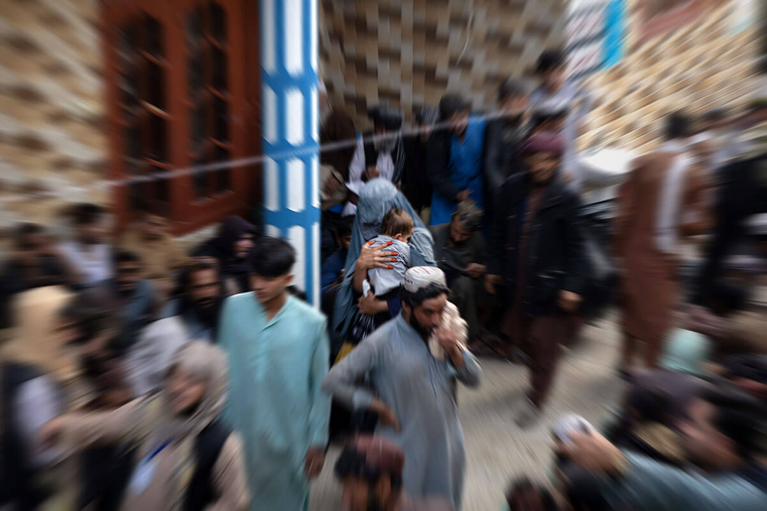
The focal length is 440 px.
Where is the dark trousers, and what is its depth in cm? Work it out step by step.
Position in the image: (542, 350)
Edges: (538, 406), (545, 315)
Apparent size = sqrt((545 - 538)**2 + (406 - 315)**2) = 91 px
True size ~ 54.1 cm
Distance from the camera = focal length * true size / apparent size = 440 * 54.1 / 91 = 261.6 cm
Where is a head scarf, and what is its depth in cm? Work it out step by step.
Position in the image: (371, 229)
Edges: (333, 335), (399, 192)
Apparent size = sqrt((399 - 333)**2 + (335 - 192)**2) = 157 px
True size ~ 91.3 cm
Distance from the camera = focal length * true size / apparent size = 440 * 91.3 / 157 = 255.9 cm
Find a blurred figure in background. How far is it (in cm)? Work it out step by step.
Position in the image: (538, 264)
Edges: (529, 425), (541, 133)
Apparent size = sqrt((541 - 529)**2 + (425 - 133)**2) = 292 px
True size ~ 172.1 cm
Distance from the camera = focal length * true size / apparent size = 440 * 172.1 / 292 = 259.3 cm
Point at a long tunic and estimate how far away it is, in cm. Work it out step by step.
Position in the image: (647, 250)
Edges: (647, 361), (659, 152)
Apparent size = sqrt((659 - 647)**2 + (361 - 152)**2) = 209 px
True size ~ 97.8 cm
Distance from the camera = focal length * true size / apparent size = 440 * 97.8 / 209 = 205.9 cm
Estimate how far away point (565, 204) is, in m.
2.451
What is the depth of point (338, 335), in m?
2.552
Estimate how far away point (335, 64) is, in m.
3.109
